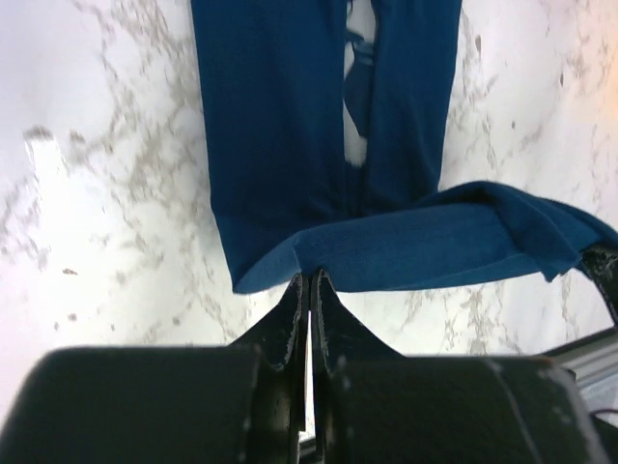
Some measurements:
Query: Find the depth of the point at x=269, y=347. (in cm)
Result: 7.8cm
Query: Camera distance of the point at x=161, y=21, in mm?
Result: 239mm
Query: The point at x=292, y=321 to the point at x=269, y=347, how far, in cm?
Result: 1.7cm
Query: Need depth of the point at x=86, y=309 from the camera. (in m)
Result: 0.266m
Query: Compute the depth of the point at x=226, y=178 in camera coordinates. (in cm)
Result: 27.7cm
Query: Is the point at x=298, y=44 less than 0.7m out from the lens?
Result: yes
